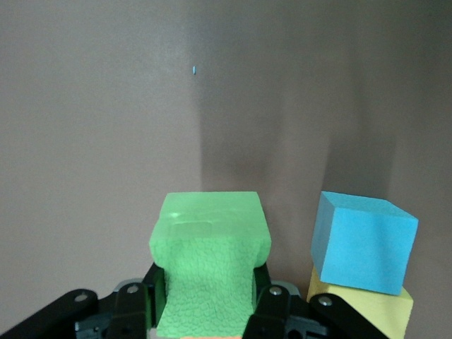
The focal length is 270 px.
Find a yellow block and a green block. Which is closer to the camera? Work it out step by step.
Yellow block: at (388, 311), depth ≈ 20.6 cm
Green block: at (210, 236), depth ≈ 13.5 cm
Compare the depths: 13.5 < 20.6
Answer: green block
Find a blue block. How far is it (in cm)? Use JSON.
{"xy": [363, 238], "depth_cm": 19.9}
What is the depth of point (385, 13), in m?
0.225
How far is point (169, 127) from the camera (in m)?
0.246
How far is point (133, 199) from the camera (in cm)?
25.8
